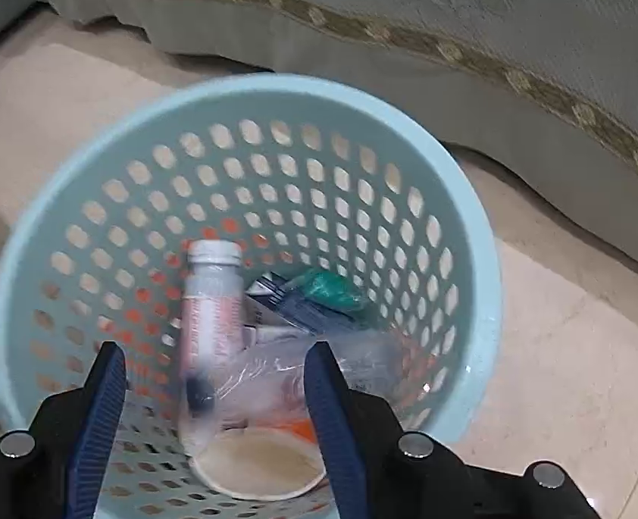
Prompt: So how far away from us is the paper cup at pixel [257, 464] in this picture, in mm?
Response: ~272 millimetres.

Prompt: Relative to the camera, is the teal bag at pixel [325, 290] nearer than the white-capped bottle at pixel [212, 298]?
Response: Nope.

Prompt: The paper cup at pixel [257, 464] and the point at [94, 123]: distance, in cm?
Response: ~72.5 centimetres.

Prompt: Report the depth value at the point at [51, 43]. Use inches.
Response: ~36.9 inches.

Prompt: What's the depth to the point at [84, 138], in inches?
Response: ~29.4 inches.

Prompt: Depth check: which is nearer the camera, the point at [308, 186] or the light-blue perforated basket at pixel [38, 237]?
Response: The light-blue perforated basket at pixel [38, 237].

